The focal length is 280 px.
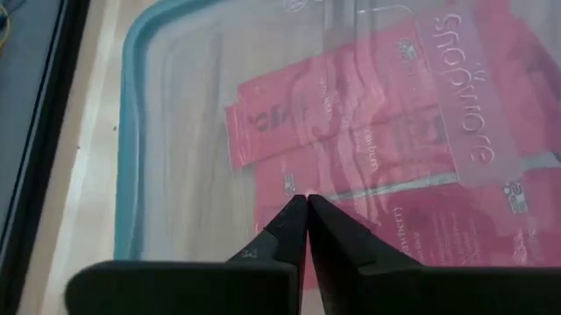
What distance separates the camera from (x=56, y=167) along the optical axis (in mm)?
272

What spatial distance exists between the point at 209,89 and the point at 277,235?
0.167m

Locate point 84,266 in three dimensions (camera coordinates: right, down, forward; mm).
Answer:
(-169, 91, 239)

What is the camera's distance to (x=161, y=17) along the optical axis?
0.780 feet

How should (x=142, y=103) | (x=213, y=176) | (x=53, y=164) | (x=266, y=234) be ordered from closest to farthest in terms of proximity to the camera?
(x=266, y=234)
(x=213, y=176)
(x=142, y=103)
(x=53, y=164)

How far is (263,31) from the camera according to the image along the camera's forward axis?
0.655ft

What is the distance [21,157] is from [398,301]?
0.373 metres

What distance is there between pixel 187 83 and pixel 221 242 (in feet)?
0.408

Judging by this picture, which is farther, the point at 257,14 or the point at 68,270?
the point at 68,270

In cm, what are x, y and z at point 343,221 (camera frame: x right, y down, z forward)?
(1.7, 1.7, 8.0)

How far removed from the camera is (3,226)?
27.4 centimetres

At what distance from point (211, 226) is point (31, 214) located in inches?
8.52

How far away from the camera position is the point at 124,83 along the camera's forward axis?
249 mm

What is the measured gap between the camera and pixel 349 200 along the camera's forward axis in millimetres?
152

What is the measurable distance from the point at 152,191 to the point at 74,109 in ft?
0.445

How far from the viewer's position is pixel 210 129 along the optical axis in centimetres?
20.7

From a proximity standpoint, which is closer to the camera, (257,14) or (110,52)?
(257,14)

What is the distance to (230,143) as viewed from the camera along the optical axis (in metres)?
0.197

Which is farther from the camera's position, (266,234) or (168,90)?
(168,90)

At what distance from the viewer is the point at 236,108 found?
0.199m

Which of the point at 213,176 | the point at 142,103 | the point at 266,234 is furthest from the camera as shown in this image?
the point at 142,103

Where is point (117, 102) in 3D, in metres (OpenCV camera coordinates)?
(-0.148, -0.051, 0.251)

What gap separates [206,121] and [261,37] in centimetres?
7.2
